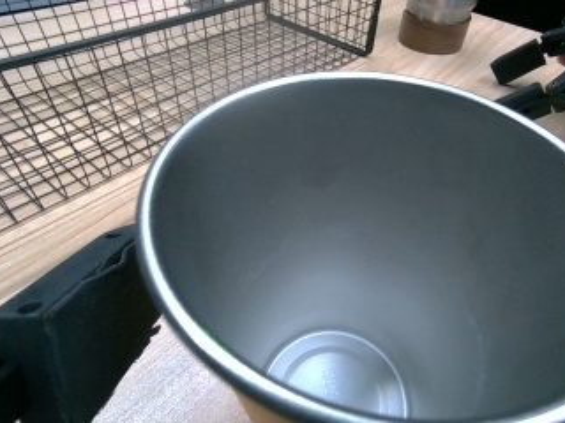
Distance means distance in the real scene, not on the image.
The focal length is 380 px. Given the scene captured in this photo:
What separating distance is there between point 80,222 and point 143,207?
0.18m

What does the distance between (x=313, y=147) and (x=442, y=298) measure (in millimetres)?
61

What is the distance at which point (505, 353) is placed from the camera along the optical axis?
76 mm

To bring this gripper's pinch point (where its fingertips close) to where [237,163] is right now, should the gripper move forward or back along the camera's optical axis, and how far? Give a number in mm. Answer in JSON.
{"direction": "back", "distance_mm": 18}

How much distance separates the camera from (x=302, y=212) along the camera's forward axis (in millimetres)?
117

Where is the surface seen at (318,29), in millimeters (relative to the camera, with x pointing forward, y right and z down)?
(413, 40, -198)

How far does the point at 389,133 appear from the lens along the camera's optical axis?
0.337 feet

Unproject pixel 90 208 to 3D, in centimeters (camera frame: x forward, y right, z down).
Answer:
(22.0, -10.5, -0.1)

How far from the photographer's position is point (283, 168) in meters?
0.10

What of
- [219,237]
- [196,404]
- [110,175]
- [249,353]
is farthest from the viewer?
[110,175]

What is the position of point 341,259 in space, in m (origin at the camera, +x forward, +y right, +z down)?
(0.130, 0.020, 0.017)

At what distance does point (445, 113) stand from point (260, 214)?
0.183 feet

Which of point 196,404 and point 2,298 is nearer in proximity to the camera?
point 196,404

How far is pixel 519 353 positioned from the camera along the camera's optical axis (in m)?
0.07

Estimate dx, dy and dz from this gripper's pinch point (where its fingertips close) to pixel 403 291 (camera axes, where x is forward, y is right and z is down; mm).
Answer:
(13, 21, 19)

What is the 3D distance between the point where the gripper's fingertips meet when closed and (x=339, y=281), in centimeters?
2.8

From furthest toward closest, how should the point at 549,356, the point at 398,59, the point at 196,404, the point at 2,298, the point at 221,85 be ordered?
the point at 398,59, the point at 221,85, the point at 2,298, the point at 196,404, the point at 549,356

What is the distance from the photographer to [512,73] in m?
0.33

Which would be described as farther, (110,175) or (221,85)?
(221,85)

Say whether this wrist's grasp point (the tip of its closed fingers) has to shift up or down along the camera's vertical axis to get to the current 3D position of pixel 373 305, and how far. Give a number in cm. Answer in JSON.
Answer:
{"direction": "down", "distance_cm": 2.7}

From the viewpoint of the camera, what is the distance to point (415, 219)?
112 mm

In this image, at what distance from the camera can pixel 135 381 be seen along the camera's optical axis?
0.508ft

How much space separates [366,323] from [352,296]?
0.01 metres

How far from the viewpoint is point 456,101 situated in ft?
0.30

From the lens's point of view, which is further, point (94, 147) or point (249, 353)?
point (94, 147)

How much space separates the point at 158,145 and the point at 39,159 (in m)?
0.07
